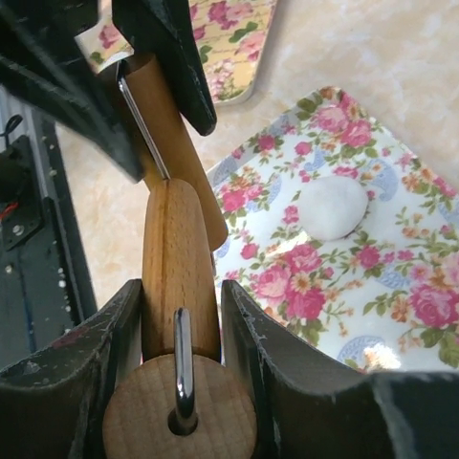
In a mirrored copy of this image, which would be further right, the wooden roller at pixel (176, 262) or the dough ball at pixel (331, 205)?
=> The wooden roller
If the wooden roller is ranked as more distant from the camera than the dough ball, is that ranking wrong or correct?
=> Wrong
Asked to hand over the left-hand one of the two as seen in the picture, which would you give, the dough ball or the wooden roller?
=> The wooden roller
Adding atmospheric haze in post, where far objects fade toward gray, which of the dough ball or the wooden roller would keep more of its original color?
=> The wooden roller
